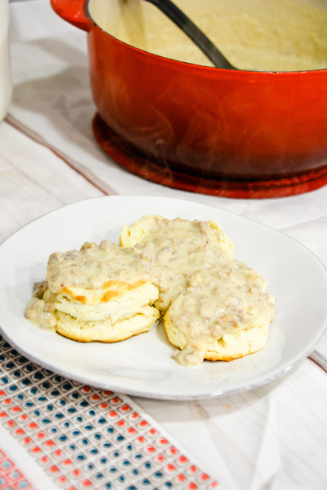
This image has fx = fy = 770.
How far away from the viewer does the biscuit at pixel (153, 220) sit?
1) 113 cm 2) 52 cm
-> 2) 52 cm
